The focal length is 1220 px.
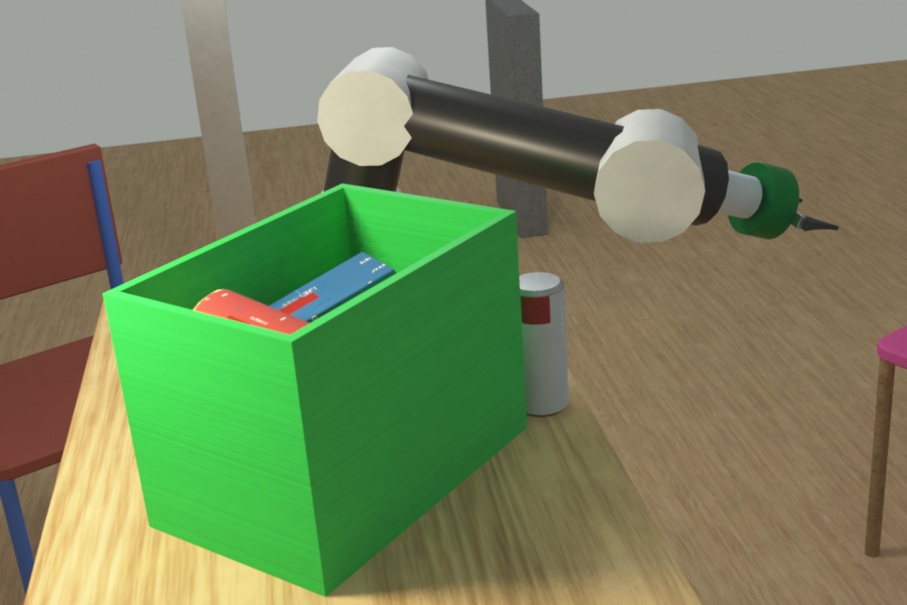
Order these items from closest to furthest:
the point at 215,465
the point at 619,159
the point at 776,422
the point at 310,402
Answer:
the point at 310,402 → the point at 215,465 → the point at 619,159 → the point at 776,422

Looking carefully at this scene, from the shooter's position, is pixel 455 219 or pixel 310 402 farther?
pixel 455 219

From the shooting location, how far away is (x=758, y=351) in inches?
128.12

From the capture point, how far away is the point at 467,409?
1074 mm

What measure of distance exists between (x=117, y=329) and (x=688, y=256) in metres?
3.110

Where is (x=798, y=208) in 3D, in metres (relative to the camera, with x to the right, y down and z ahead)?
(1.200, -0.326, 4.241)

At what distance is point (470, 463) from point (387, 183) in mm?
433

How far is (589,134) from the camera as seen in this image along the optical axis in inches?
49.71

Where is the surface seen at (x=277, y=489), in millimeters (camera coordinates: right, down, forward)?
(-135, 143, 933)

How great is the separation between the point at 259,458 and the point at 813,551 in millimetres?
1772

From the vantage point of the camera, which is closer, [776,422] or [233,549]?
[233,549]

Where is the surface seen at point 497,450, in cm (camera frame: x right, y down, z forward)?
(4.1, 13.7, 113.1)

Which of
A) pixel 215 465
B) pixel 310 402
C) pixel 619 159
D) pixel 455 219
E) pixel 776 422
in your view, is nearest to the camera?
pixel 310 402

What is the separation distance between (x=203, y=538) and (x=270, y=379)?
0.204 metres

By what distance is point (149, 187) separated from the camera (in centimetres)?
499.7

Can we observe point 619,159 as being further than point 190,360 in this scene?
Yes

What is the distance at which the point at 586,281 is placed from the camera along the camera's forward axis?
3.775 metres

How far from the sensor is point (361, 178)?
54.89 inches

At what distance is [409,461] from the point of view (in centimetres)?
101.2

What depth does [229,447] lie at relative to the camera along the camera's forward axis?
37.36 inches

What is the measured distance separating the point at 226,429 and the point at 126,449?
0.285m

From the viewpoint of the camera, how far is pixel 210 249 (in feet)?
3.437

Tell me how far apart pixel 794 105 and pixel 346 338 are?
4.915m
